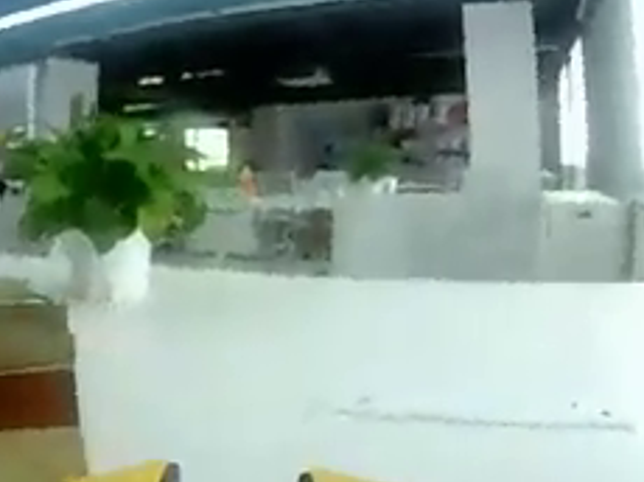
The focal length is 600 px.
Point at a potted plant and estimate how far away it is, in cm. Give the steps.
Pixel: (107, 183)
Edges: (28, 235), (197, 181)
Span in pixels = √((197 − 28)² + (235 − 181)²) = 177 px
Real span ≈ 28.3 cm
Distance from the camera = focal length × real span ÷ span in pixels = 600 × 28.3 ÷ 177 = 95.9 cm
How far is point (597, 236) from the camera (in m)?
2.421
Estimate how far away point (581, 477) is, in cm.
33.5
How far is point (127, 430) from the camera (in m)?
0.471
